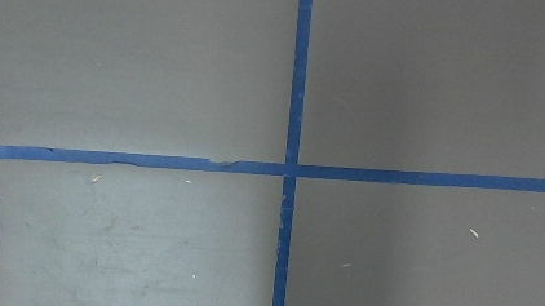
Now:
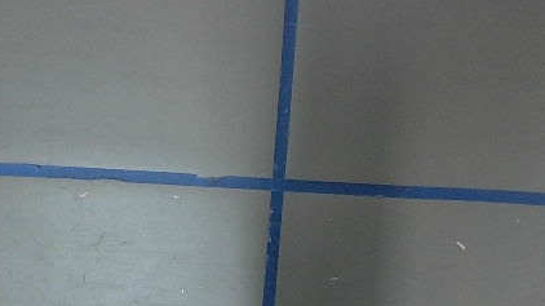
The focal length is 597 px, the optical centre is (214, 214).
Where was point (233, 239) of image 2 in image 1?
[244, 224]
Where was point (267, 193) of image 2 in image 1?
[280, 178]
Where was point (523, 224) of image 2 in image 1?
[538, 211]
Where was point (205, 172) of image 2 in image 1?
[218, 157]
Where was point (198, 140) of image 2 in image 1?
[211, 124]
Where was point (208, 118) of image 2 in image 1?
[221, 102]
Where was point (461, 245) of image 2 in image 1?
[474, 233]
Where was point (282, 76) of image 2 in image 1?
[296, 61]
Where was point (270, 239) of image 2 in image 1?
[282, 225]
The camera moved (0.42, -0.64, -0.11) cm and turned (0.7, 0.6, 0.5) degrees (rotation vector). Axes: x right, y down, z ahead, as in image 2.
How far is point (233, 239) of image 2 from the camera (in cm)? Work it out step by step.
Match in image 1: (244, 224)
Lens distortion: small
Without the rotation = (244, 224) rotated by (-0.7, -0.6, -0.5) degrees = (238, 231)
Parallax in y = 231 − 239 = -8 px, too small to triangulate
Depth by eye ≈ 47.3 cm
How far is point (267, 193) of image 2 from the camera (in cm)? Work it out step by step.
Match in image 1: (280, 178)
Lens distortion: small
Without the rotation = (280, 178) rotated by (-0.7, -0.6, -0.5) degrees = (273, 185)
Parallax in y = 185 − 193 = -8 px, too small to triangulate
Depth by eye ≈ 46.7 cm
